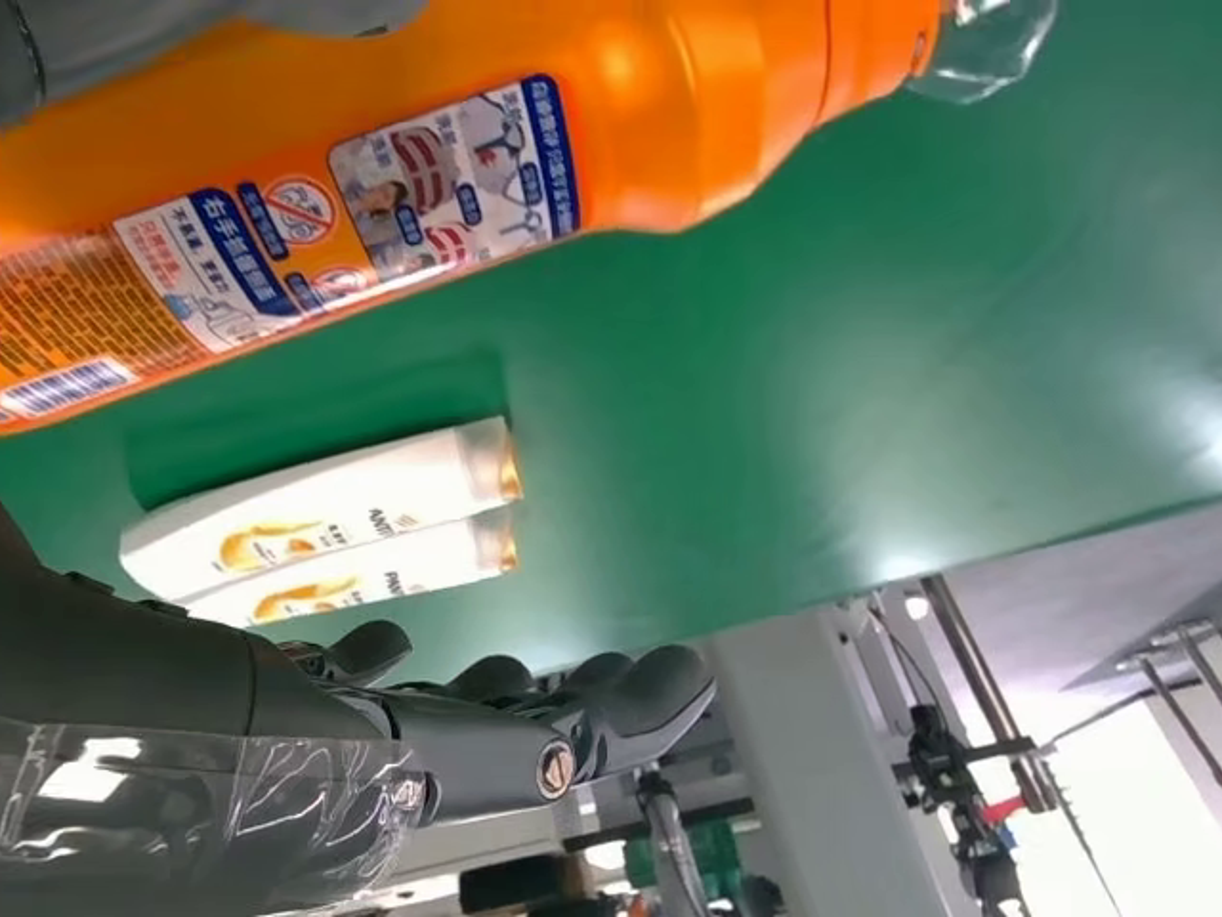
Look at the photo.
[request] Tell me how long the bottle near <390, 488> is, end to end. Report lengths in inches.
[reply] 7.4 inches
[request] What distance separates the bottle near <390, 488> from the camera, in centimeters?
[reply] 37.3 centimeters
